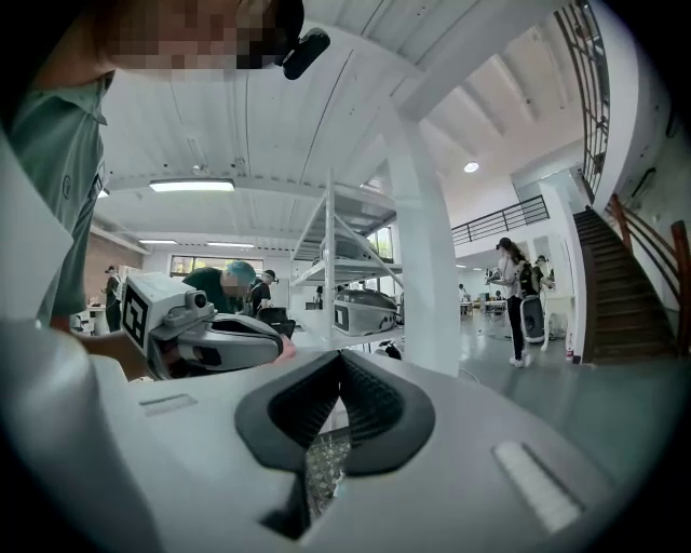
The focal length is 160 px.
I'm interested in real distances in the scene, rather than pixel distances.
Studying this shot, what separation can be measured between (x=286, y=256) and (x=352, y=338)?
4.65 metres

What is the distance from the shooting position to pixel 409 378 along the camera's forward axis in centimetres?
6.1

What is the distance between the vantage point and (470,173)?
3.99 m

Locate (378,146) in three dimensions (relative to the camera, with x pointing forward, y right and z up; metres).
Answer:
(1.368, 0.350, 1.251)

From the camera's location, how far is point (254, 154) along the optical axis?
1639 millimetres

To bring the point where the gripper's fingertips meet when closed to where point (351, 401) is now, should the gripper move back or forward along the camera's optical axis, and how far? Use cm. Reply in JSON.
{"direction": "back", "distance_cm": 2.3}

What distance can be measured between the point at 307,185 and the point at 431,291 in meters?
2.40

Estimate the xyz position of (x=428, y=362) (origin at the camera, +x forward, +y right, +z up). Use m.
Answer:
(0.723, 0.436, -0.463)

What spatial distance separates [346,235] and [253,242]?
4.14 metres

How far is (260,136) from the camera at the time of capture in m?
1.39

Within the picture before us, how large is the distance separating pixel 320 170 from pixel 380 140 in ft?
3.37

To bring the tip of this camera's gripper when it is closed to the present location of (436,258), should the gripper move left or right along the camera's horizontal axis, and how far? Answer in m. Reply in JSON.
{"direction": "right", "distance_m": 0.498}

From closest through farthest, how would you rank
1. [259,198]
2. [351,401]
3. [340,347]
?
[351,401], [340,347], [259,198]

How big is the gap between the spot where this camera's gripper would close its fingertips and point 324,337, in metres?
0.88

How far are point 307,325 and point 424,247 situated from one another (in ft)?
3.52

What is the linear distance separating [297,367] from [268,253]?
538.9cm

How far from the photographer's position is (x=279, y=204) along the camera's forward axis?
280.9cm

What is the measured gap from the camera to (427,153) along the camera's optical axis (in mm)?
968

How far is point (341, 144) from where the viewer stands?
1626 mm

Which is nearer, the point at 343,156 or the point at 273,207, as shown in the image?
the point at 343,156

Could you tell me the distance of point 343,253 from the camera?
1000 mm

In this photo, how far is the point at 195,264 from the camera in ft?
13.17

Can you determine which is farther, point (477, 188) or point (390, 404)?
point (477, 188)

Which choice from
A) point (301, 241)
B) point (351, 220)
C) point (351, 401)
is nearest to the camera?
point (351, 401)

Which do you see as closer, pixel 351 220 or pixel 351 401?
pixel 351 401

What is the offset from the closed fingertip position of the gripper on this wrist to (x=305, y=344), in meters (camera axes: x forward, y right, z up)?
(1.816, -0.471, -0.847)

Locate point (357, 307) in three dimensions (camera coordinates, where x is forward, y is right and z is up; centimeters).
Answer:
(92.0, 8.4, -20.1)
